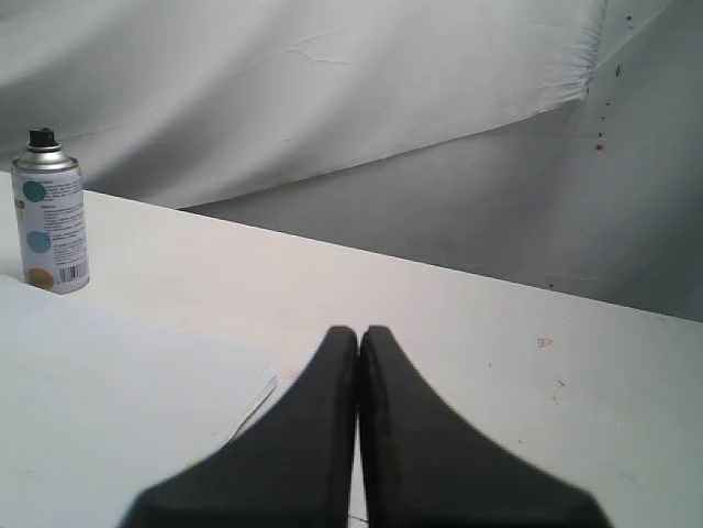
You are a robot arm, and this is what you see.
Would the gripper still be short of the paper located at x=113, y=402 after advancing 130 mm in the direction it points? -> Yes
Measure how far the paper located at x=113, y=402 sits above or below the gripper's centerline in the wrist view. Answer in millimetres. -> 197 mm down
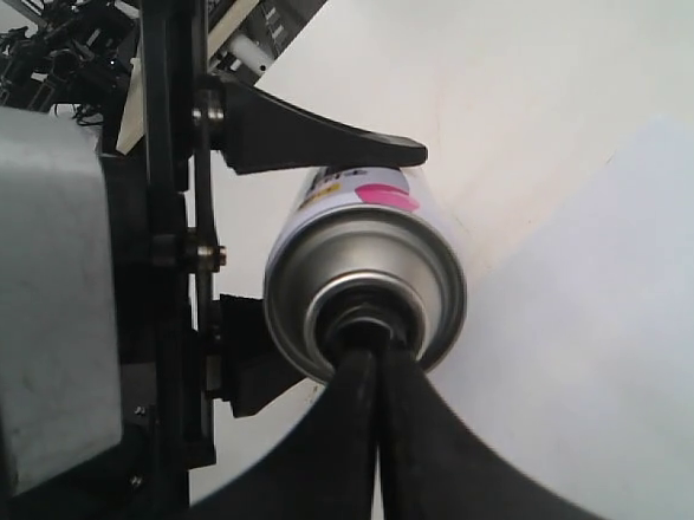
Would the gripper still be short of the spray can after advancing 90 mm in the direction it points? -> No
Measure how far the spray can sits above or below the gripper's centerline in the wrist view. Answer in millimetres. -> 24 mm up
